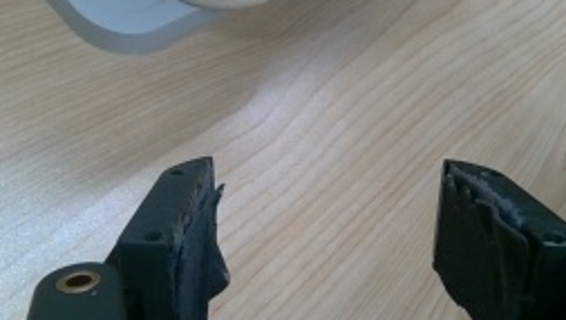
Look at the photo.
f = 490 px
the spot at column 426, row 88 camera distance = 25 cm
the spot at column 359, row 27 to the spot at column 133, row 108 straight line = 13 cm
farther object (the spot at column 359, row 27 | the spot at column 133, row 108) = the spot at column 359, row 27
